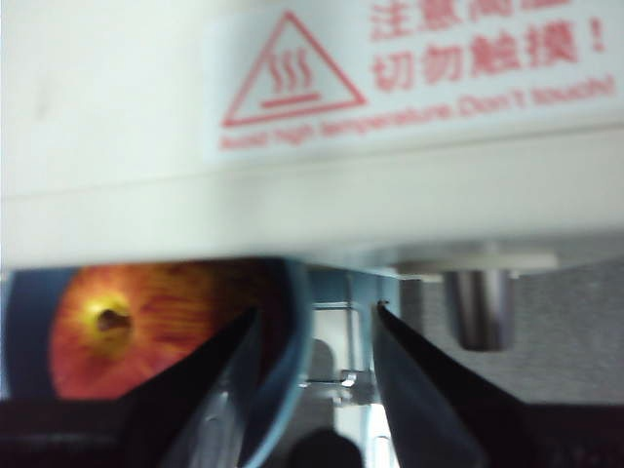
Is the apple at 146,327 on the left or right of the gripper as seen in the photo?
left

